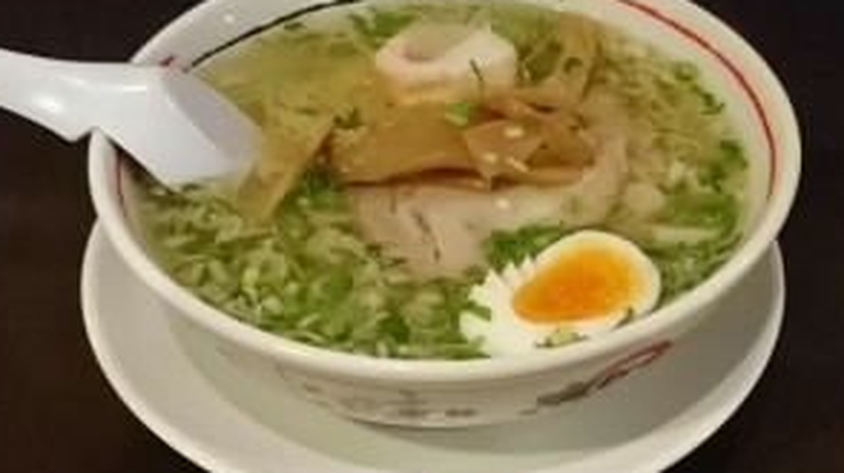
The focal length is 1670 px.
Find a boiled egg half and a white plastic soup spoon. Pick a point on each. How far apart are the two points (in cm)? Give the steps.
Boiled egg half: pixel (561, 296), depth ≈ 46.3 cm
White plastic soup spoon: pixel (38, 87), depth ≈ 48.8 cm
Gap in the image plane ≈ 16.3 cm
Depth gap = 48.8 - 46.3 = 2.5 cm
Total distance = √(gap in the image plane² + depth gap²) = √(16.3² + 2.5²) = 16.5 cm
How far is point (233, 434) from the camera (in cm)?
46.6
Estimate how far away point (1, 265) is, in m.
0.550
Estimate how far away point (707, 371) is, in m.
0.481
